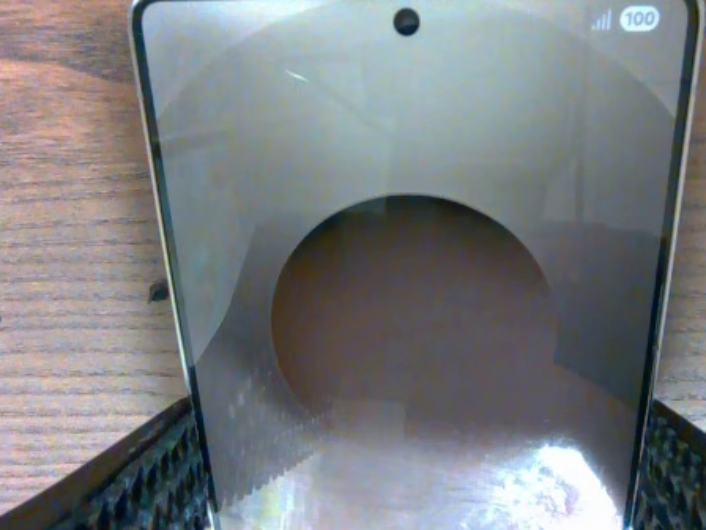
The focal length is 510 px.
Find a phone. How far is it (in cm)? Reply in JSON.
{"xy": [418, 131], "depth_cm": 7.4}
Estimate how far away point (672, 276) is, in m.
0.088
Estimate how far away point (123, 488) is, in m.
0.072
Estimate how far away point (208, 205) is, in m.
0.079
